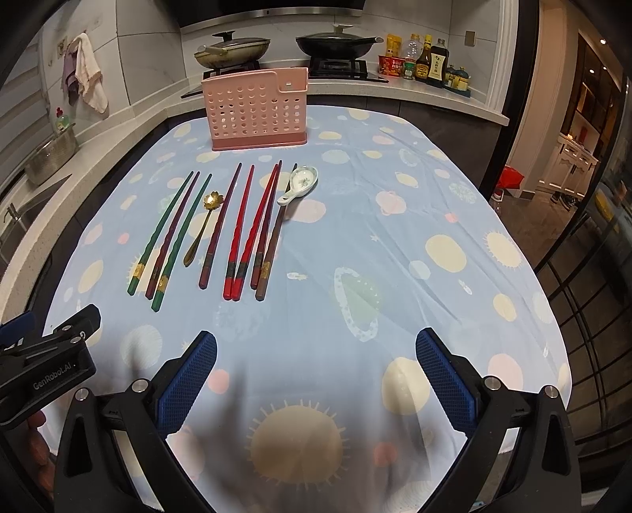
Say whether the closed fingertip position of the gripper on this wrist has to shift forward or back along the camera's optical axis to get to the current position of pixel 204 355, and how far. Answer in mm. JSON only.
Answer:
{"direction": "back", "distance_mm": 32}

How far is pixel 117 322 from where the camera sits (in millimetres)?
183

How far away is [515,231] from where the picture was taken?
1449 mm

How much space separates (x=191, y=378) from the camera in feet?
0.272

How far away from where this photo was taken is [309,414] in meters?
0.148

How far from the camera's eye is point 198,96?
60.8 cm

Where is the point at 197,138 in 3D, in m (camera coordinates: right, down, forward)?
(-0.274, -0.289, 0.454)

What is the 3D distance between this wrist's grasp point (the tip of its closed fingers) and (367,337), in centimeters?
7.3

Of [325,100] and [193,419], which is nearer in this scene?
[193,419]

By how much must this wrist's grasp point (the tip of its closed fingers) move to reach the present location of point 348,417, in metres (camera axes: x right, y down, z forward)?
(0.020, 0.070, 0.017)

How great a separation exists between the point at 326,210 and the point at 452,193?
0.682 feet

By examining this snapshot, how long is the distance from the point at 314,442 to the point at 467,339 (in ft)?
0.507

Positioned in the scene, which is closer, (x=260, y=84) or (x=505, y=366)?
(x=505, y=366)

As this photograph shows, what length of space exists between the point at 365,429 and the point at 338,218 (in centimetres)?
21.5

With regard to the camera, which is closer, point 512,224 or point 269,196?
point 269,196

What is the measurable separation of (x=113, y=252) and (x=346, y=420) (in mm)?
331

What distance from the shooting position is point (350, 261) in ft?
0.776

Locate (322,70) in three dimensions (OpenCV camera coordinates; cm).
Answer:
(1.8, -77.6, 74.6)

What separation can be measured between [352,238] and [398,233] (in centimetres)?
5.6

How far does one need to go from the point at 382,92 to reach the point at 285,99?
0.477 meters

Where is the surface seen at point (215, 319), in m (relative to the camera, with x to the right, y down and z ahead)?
(-0.088, 0.046, 0.196)

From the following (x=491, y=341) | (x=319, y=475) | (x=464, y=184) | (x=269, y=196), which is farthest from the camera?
(x=464, y=184)

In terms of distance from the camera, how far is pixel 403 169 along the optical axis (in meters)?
0.361

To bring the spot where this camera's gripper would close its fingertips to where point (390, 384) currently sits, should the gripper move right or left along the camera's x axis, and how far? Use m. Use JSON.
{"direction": "right", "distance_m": 0.053}

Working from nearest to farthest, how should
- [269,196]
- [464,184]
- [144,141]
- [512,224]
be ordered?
[269,196] → [464,184] → [144,141] → [512,224]

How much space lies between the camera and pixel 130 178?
361 millimetres

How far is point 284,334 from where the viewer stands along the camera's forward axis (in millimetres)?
188
